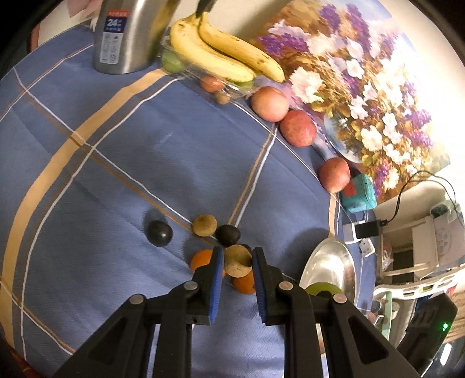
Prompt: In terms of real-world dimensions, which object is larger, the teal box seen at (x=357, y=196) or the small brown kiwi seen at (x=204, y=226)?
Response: teal box

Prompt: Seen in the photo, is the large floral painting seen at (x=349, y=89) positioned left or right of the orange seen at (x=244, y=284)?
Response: right

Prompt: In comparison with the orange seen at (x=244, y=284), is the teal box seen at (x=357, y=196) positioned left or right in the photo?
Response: right

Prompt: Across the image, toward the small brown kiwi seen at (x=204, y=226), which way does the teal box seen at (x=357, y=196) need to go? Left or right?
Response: left

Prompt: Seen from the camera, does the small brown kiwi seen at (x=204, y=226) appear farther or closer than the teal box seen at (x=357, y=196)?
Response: closer

